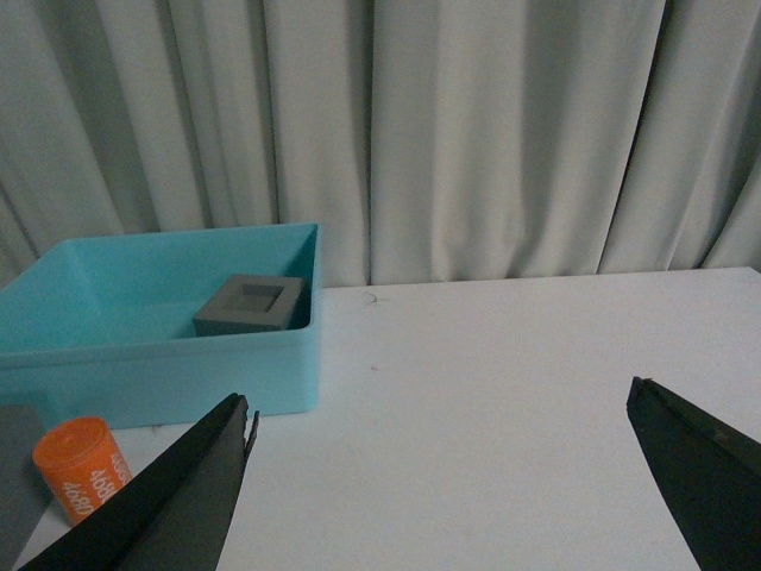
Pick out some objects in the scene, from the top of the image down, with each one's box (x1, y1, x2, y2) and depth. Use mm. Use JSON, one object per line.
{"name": "gray curtain", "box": [0, 0, 761, 286], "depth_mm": 536}
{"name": "gray square block", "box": [193, 275, 306, 337], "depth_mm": 487}
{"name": "gray square block", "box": [0, 406, 52, 570], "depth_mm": 352}
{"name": "orange cylinder", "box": [32, 418, 132, 525], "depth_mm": 314}

